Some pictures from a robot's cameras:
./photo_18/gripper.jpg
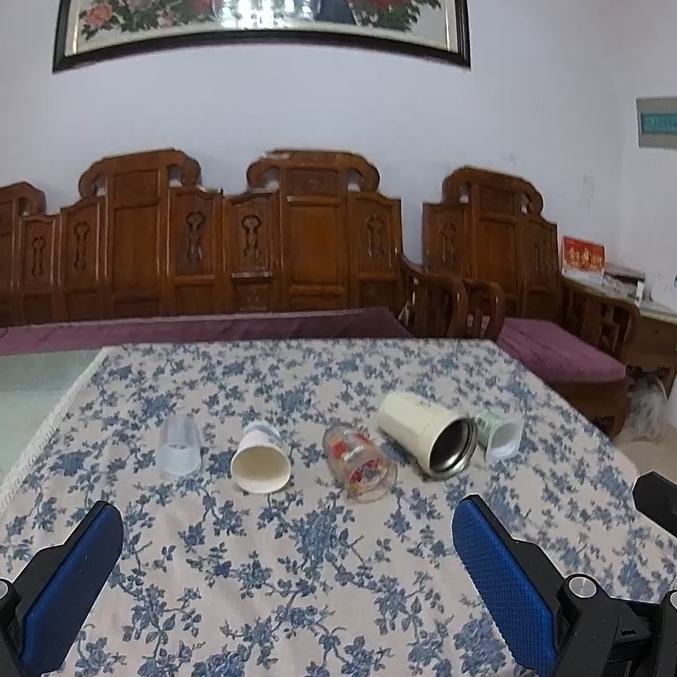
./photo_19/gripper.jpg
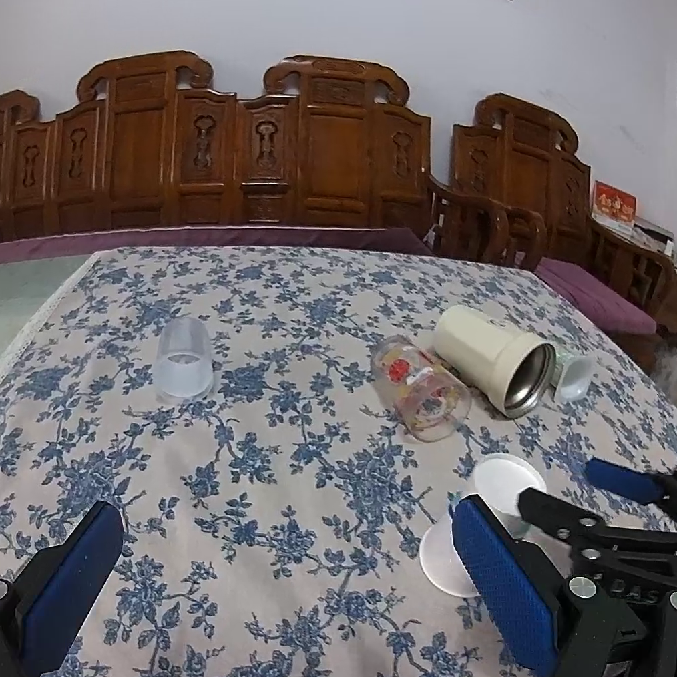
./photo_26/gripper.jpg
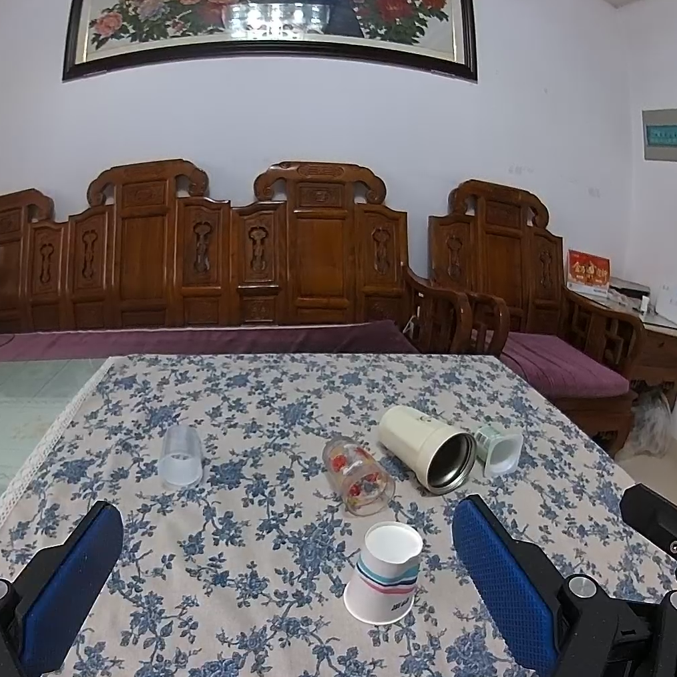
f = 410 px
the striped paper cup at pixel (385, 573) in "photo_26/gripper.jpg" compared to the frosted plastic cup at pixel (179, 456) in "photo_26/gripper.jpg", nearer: striped paper cup
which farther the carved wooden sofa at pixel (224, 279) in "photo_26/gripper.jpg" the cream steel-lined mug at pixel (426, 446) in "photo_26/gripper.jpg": carved wooden sofa
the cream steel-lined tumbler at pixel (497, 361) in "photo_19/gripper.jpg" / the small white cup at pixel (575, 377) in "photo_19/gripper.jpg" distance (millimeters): 158
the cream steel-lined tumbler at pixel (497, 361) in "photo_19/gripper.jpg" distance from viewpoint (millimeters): 376
